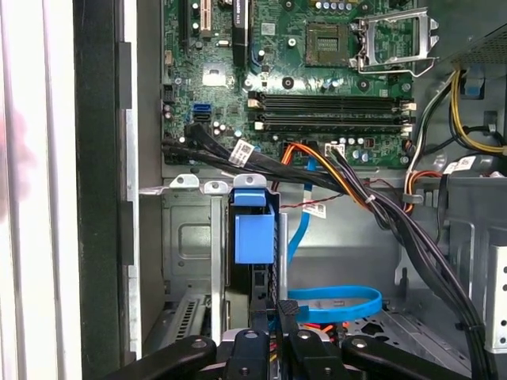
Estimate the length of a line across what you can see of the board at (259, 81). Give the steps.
True size ≈ 24.1 cm
Edges: (164, 80), (411, 84)
Apparent size = √((411 − 164)² + (84 − 80)²) = 247 px
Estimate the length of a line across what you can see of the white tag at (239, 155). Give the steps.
True size ≈ 2.0 cm
Edges: (235, 165), (247, 142)
Apparent size = √((247 − 235)² + (165 − 142)²) = 26 px
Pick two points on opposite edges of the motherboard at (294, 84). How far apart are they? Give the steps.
True size ≈ 24.1 cm
Edges: (162, 84), (411, 84)
Apparent size = 411 − 162 = 249 px
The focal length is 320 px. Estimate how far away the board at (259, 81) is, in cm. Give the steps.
Distance from the camera = focal length × true size ÷ apparent size = 320 × 24.1 ÷ 247 = 31.2 cm
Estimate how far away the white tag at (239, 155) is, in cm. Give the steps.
Distance from the camera = focal length × true size ÷ apparent size = 320 × 2.0 ÷ 26 = 24.6 cm
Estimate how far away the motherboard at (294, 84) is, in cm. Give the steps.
Distance from the camera = focal length × true size ÷ apparent size = 320 × 24.1 ÷ 249 = 31.0 cm
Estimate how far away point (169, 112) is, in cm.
29.3
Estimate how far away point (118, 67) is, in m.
0.147
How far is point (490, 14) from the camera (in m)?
0.225
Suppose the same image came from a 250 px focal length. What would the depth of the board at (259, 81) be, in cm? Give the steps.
Distance from the camera = focal length × true size ÷ apparent size = 250 × 24.1 ÷ 247 = 24.4 cm
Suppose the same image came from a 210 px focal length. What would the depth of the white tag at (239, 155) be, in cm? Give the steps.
Distance from the camera = focal length × true size ÷ apparent size = 210 × 2.0 ÷ 26 = 16.2 cm
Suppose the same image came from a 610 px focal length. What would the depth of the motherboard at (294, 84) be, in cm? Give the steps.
Distance from the camera = focal length × true size ÷ apparent size = 610 × 24.1 ÷ 249 = 59.0 cm
